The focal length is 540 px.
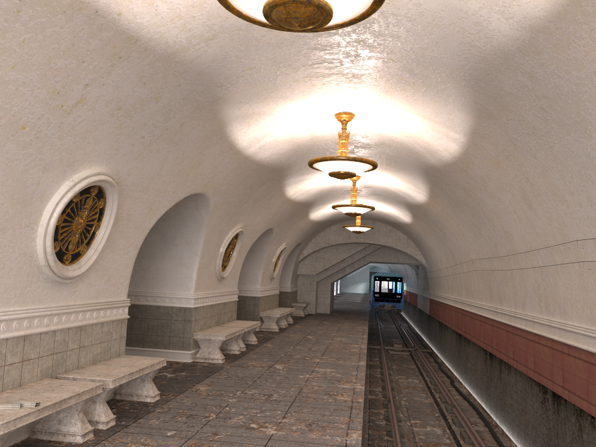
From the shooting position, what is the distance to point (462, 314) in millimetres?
14270

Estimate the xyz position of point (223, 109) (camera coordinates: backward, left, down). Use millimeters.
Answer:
(-6561, 907, -1381)

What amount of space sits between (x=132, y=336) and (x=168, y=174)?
4177 mm

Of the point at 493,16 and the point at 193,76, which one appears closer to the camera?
the point at 493,16

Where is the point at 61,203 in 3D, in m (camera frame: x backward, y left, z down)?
(-5.07, 2.23, -0.19)

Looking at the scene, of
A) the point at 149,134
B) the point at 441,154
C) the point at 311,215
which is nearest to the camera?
the point at 149,134

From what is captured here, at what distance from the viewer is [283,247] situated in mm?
17165

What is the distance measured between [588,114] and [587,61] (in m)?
0.64

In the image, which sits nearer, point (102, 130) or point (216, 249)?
point (102, 130)

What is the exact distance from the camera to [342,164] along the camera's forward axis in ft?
24.6

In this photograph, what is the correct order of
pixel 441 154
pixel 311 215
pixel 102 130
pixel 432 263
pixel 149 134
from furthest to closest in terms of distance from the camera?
pixel 432 263
pixel 311 215
pixel 441 154
pixel 149 134
pixel 102 130

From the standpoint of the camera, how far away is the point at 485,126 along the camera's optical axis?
249 inches

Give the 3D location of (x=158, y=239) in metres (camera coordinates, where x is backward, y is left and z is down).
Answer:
(-9.84, 2.54, 0.29)

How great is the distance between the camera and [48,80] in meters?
4.14

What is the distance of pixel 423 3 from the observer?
445 centimetres

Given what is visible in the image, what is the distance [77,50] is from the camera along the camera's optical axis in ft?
13.5

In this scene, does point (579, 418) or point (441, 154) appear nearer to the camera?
point (579, 418)

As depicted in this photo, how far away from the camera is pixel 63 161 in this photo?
493 cm

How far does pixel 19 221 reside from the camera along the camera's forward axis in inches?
185

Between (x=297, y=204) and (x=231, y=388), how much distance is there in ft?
23.9

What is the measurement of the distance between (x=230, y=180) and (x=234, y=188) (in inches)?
19.5

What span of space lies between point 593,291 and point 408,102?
3.06 m

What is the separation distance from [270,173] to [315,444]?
584 cm
